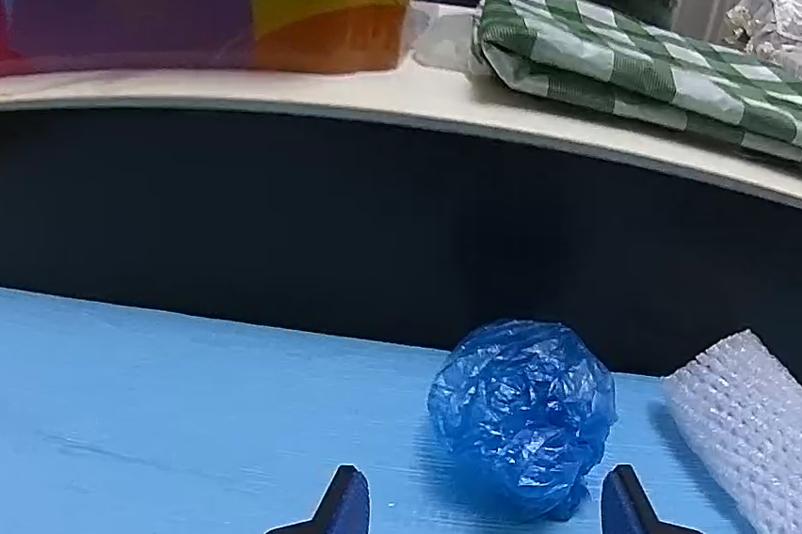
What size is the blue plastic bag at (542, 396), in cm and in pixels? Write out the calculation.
True size ≈ 5.5 cm
Edge pixels: (473, 479), (585, 346)
Size in the image = sqrt((585 - 473)^2 + (479 - 346)^2) = 174 px
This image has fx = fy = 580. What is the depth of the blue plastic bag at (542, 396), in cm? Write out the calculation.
Depth = focal length * true size / size in the image = 580 * 5.5 / 174 = 18.3 cm
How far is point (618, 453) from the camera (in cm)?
21.7
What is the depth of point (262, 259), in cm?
22.1
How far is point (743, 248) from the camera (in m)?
0.22
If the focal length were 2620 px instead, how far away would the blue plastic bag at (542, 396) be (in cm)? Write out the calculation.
Depth = focal length * true size / size in the image = 2620 * 5.5 / 174 = 82.8 cm
